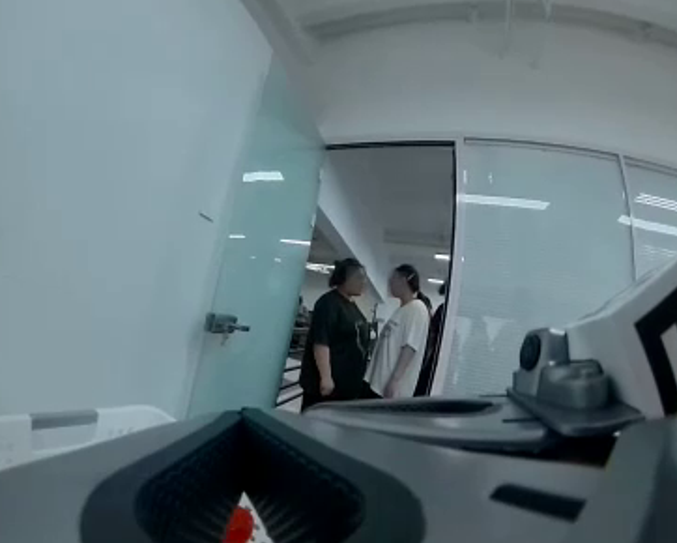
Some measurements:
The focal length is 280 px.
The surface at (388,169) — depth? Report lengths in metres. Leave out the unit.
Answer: 2.453
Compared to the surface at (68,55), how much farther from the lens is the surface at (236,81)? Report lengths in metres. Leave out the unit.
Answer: 0.697
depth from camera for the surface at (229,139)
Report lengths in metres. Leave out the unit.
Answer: 1.100
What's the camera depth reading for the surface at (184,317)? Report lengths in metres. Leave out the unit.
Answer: 0.974
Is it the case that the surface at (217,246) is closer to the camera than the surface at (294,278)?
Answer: yes
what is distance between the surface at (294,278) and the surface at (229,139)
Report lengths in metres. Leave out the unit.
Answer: 0.886
